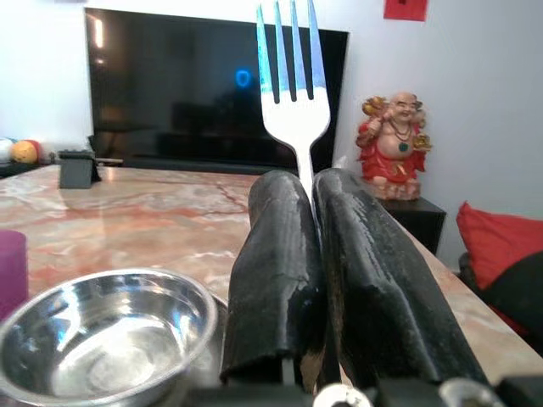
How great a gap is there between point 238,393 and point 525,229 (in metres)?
1.07

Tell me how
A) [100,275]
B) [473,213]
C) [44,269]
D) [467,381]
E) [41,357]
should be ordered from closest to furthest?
[467,381] < [41,357] < [100,275] < [44,269] < [473,213]

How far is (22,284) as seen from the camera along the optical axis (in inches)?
11.68

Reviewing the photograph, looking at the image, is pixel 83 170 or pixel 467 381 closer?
pixel 467 381

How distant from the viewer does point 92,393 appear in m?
0.24

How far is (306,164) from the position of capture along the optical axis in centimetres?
11.1

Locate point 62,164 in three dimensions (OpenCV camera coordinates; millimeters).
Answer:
(-474, -75, 760)

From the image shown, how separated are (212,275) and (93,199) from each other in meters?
0.40

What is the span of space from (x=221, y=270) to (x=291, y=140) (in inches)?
13.87

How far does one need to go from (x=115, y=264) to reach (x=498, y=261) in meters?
0.88

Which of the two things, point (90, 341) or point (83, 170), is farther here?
point (83, 170)

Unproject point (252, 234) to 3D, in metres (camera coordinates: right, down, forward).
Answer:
(-0.005, 0.008, 0.077)

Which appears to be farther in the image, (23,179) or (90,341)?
(23,179)

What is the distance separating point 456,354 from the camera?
0.07 m

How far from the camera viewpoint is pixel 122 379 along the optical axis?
255 millimetres

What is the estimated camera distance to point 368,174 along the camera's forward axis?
1.53m

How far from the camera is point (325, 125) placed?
11.7 cm

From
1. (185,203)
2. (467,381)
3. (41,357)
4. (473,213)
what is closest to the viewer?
(467,381)

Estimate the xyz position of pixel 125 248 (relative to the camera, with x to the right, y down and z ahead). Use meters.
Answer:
(-0.211, 0.074, 0.487)

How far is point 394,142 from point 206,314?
136.4cm

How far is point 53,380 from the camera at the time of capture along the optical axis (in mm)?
243

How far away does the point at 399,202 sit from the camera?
1.47 metres

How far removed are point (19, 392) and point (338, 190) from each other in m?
0.23
